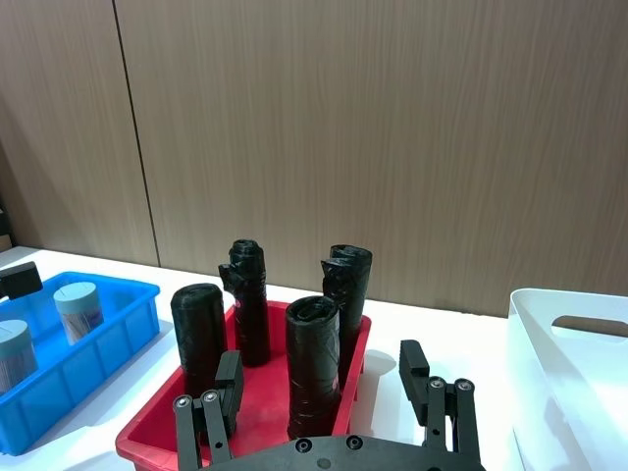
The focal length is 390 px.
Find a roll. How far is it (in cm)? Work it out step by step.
Position in the image: (312, 343)
Edge pixels: (288, 367), (337, 366)
Size in the image = √((337 - 288)² + (367 - 366)²) = 49 px
Actual size ≈ 4.1 cm
Depth = focal length · actual size / size in the image = 390 · 4.1 / 49 = 32.6 cm
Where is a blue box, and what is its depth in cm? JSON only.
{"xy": [71, 372], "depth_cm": 41.4}
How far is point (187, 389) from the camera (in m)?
0.359
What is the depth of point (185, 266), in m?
0.742
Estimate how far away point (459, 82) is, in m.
0.493
